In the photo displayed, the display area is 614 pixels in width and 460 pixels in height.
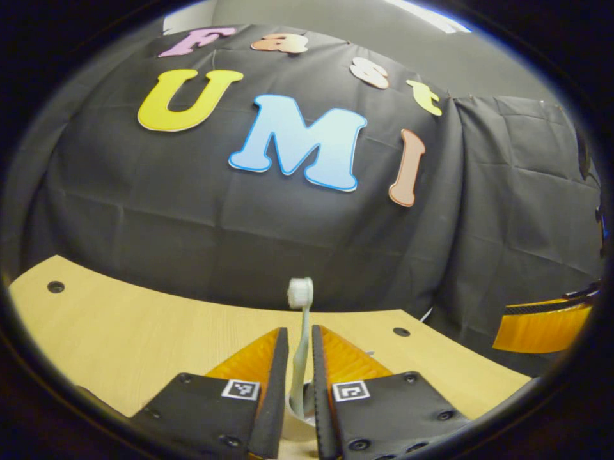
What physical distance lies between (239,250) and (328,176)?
15.53 inches

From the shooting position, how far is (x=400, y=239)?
0.740 meters

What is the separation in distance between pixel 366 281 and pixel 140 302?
2.413ft

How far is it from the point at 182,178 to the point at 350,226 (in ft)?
1.902

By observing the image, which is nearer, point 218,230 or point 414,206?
point 218,230

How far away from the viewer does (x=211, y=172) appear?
559mm

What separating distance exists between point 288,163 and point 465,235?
0.814m

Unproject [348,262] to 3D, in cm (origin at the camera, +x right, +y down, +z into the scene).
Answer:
(14.7, 13.0, 69.7)

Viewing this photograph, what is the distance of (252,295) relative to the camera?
618 millimetres

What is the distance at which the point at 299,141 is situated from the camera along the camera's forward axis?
0.624m

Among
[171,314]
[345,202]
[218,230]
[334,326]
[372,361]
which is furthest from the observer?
[345,202]

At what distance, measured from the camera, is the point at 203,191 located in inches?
21.88

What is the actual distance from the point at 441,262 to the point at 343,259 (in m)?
0.513

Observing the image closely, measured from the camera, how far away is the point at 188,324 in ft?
1.121

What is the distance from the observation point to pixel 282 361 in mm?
82

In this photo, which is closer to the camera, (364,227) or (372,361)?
(372,361)

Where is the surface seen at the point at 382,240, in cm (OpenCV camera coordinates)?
(28.1, 4.3, 72.0)

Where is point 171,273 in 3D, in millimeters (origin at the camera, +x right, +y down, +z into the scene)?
(-434, 157, 536)

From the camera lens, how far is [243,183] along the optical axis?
0.588m

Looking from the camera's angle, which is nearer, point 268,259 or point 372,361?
point 372,361

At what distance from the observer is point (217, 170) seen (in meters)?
0.564

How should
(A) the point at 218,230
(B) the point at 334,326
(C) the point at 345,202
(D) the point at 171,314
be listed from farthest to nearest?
(C) the point at 345,202, (A) the point at 218,230, (B) the point at 334,326, (D) the point at 171,314

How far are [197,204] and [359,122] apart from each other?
0.656m
